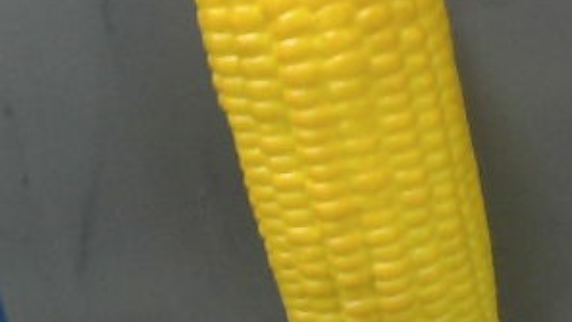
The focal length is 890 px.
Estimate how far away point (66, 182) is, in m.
0.222
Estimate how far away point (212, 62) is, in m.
0.176
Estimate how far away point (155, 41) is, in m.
0.211
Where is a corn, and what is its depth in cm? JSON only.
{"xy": [324, 24], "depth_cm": 16.1}
